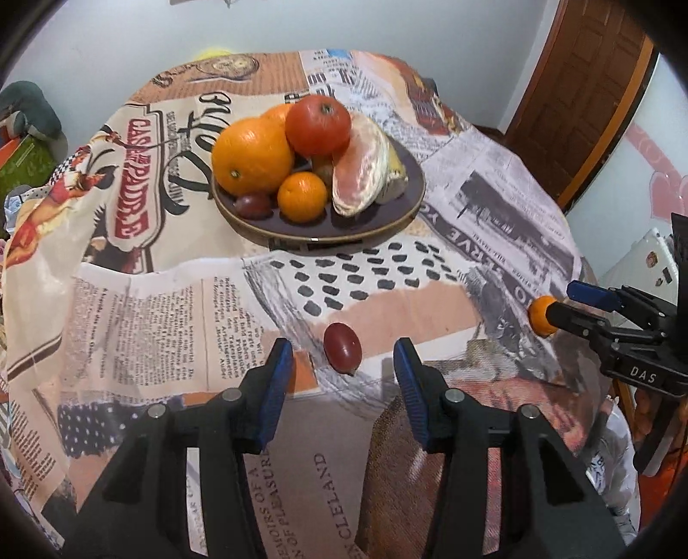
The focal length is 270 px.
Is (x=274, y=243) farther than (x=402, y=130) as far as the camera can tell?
No

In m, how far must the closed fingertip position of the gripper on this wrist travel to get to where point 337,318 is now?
0.03

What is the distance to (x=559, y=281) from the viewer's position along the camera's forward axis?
0.707ft

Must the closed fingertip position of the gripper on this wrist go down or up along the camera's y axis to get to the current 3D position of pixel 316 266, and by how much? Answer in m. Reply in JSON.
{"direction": "up", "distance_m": 0.042}

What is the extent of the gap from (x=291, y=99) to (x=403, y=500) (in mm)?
474

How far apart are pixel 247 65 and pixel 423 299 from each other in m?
0.55

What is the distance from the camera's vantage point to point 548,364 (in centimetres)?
16.1

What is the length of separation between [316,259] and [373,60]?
1.698 feet

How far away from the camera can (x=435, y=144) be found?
30.7cm

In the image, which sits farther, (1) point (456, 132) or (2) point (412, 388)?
(1) point (456, 132)

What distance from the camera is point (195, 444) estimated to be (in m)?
0.06

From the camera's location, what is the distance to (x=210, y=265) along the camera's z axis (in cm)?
16.9

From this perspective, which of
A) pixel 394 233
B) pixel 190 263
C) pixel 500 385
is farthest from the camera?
pixel 394 233

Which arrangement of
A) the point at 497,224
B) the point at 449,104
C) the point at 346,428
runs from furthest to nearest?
the point at 449,104 → the point at 497,224 → the point at 346,428

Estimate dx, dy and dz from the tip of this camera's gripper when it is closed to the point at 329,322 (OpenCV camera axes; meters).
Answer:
(-0.009, -0.007, 0.029)

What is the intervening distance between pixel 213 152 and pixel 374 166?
12.3 cm

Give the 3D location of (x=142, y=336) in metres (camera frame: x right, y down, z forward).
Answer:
(-0.133, 0.039, 0.133)

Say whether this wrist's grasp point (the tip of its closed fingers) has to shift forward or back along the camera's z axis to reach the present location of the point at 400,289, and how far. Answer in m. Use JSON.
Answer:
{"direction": "forward", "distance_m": 0.047}

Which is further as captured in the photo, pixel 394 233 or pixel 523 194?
pixel 523 194

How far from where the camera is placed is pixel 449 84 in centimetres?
130.1

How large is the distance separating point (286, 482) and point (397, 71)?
63.0cm

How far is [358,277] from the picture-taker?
0.591ft

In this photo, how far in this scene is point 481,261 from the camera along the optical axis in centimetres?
21.2

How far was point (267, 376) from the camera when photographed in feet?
0.29

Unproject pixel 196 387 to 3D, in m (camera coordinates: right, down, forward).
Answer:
(-0.083, 0.062, 0.122)

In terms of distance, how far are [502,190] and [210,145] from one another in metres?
0.36

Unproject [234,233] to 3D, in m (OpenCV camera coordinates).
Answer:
(-0.084, -0.033, 0.189)
